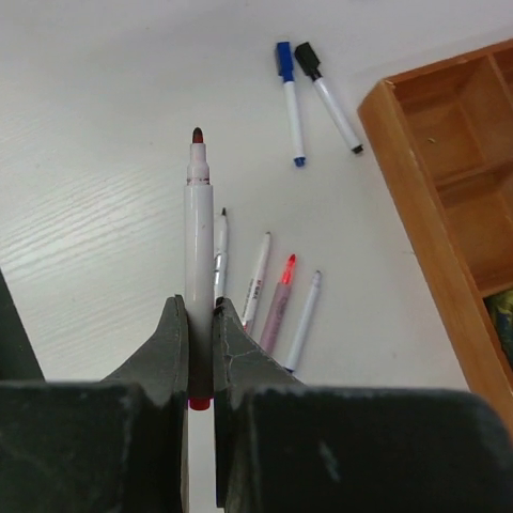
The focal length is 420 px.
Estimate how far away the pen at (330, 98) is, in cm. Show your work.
Real size ≈ 10.3 cm
Endpoints: (299, 45), (361, 151)
Apparent size = √((361 − 299)² + (151 − 45)²) = 123 px
Distance from the camera = focal length × real size / apparent size = 420 × 10.3 / 123 = 35.2 cm
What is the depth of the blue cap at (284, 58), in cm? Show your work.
Real size ≈ 3.4 cm
Endpoints: (282, 41), (287, 82)
Apparent size = √((287 − 282)² + (82 − 41)²) = 41 px
Distance from the camera = focal length × real size / apparent size = 420 × 3.4 / 41 = 34.8 cm
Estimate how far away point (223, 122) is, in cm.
34.9
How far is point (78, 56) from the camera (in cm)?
35.5
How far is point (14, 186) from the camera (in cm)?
33.8
